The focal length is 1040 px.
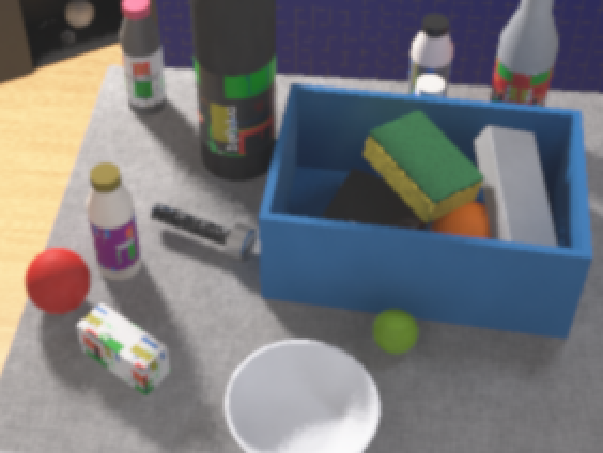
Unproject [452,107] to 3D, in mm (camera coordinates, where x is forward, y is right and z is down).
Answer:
(1095, 157, -124)

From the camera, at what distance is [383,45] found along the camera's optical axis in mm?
1663

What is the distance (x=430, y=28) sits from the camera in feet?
3.846

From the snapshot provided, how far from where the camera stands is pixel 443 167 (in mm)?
1027

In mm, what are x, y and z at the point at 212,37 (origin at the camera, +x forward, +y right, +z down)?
(1030, -89, -190)

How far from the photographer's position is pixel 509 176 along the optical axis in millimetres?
1030

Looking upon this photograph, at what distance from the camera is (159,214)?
110.9 centimetres

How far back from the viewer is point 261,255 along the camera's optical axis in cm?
101.7

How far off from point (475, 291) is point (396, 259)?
0.083 metres

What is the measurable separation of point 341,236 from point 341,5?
72.4cm

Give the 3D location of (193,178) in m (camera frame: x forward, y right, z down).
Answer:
(1.181, -0.123, -0.055)

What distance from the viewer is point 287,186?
3.681 ft

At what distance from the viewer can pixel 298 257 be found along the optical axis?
101.1cm

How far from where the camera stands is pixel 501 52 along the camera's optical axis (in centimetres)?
113.8
